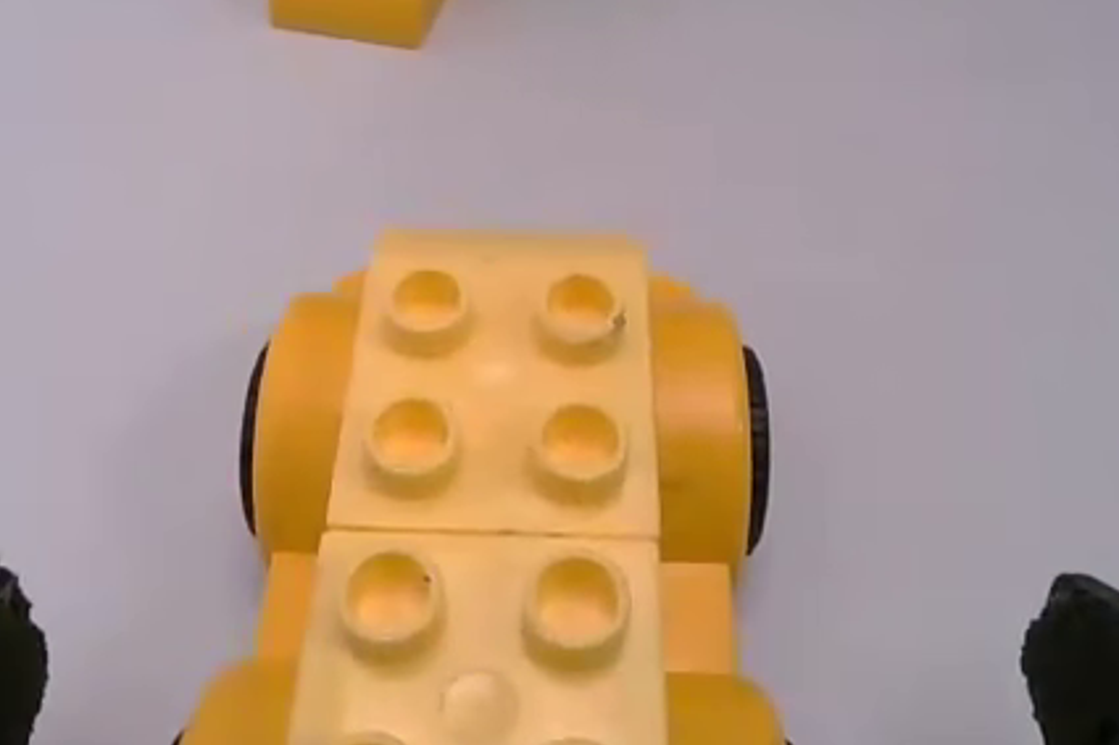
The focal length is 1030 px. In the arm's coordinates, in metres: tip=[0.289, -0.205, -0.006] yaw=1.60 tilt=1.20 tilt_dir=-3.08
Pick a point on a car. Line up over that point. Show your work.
Car: pixel (480, 409)
Going straight down, the gripper lands at: (528, 632)
Gap right in the picture ≈ -0.004 m
Gap up in the picture ≈ 0.020 m
Picture right, in the arm's axes = (cos(yaw), sin(yaw)) = (cos(1.60), sin(1.60)) = (-0.029, 1.000)
Picture up, in the arm's axes = (-sin(yaw), cos(yaw)) = (-1.000, -0.029)
Move = gap right * picture right + gap up * picture up = -0.004 * (-0.029, 1.000) + 0.020 * (-1.000, -0.029) = (-0.020, -0.005) m
New position = tip + move = (0.289, -0.205) + (-0.020, -0.005) = (0.269, -0.210) m
Distance to move = sqrt((-0.020)^2 + (-0.005)^2) = 0.021 m
Already lined up (within 0.02 m)? 0.021 >= 0.02, so no
